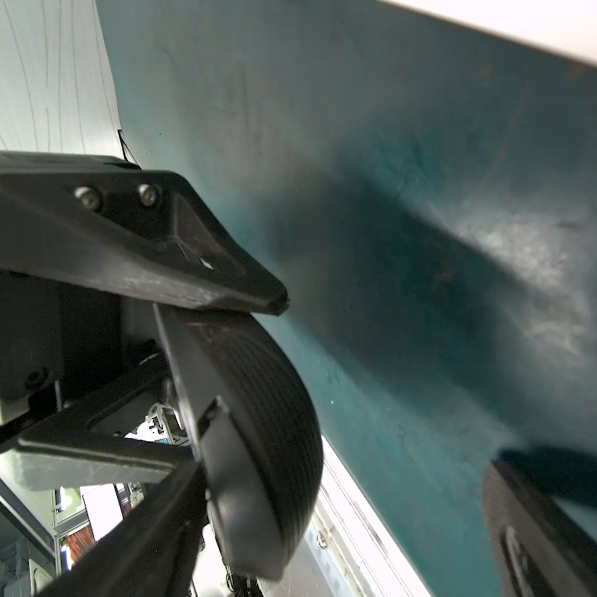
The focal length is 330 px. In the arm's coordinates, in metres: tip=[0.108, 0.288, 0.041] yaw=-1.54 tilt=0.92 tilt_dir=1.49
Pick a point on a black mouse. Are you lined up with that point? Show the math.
Black mouse: at (260, 430)
Where the gripper would land, going straight down: (339, 483)
Error right in the picture ≈ -0.002 m
Error up in the picture ≈ 0.028 m
Picture right, in the arm's axes = (cos(yaw), sin(yaw)) = (cos(-1.54), sin(-1.54)) = (0.031, -1.000)
Picture up, in the arm's axes = (-sin(yaw), cos(yaw)) = (1.000, 0.031)
Move = error right × picture right + error up × picture up = -0.002 × (0.031, -1.000) + 0.028 × (1.000, 0.031) = (0.028, 0.003) m
Goal = tip + move = (0.108, 0.288) + (0.028, 0.003) = (0.136, 0.291) m
Length of the move = √(0.028² + 0.003²) = 0.028 m
Lined up (within 0.02 m)? 0.028 ≥ 0.02, so no
